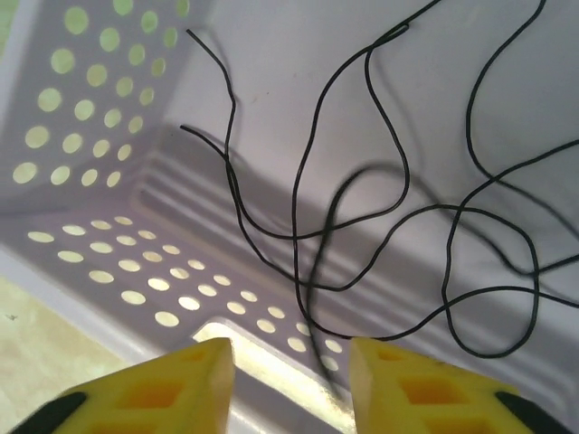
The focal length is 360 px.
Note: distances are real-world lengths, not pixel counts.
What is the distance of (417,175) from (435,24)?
6.7 centimetres

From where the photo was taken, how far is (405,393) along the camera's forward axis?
2.74 inches

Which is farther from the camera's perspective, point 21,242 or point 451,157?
point 451,157

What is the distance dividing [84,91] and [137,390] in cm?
12.1

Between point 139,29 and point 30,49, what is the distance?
1.87 inches

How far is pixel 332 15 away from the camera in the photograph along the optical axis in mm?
168

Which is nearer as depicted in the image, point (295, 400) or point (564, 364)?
point (295, 400)

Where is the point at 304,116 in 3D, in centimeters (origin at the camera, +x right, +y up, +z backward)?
(0.7, 5.2, -17.5)

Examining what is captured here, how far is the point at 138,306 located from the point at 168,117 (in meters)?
0.110

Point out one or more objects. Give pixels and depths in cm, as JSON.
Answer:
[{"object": "lavender basket", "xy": [100, 245], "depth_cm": 14.8}]

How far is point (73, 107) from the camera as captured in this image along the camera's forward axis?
0.139m

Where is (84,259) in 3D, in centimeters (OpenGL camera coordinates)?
(-7.8, -1.5, -13.5)

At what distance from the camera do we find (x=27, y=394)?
0.755ft

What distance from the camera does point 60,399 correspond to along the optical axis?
0.064 meters

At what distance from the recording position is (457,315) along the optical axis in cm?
16.8

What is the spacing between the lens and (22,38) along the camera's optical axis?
0.367ft

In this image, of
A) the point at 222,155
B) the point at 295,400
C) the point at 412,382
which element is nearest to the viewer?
the point at 412,382

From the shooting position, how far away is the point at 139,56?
0.157 metres
